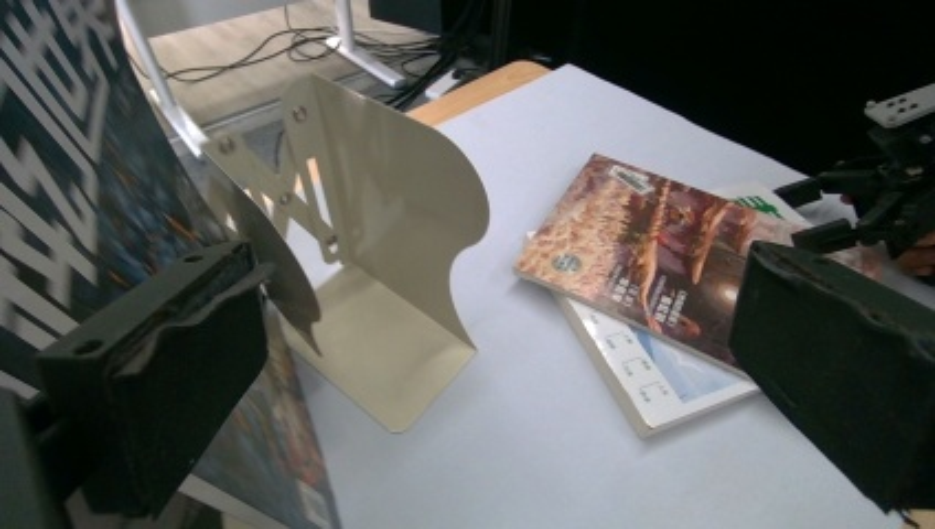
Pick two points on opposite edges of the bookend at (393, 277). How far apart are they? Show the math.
Physical span ≈ 21.9 cm
Endpoints: (304, 81), (443, 388)
Span in the image = √((443 - 304)² + (388 - 81)²) = 337 px
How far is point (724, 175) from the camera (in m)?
0.51
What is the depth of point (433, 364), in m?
0.34
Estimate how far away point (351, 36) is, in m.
2.00
